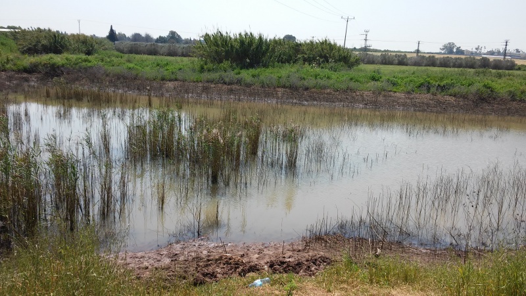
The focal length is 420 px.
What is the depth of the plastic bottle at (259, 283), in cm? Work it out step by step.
Opposite edges: (248, 285), (270, 280)
True size ≈ 24.5 cm
Apparent size = √((270 − 248)² + (285 − 280)²) = 23 px
Depth = focal length × true size / apparent size = 420 × 24.5 / 23 = 447.4 cm
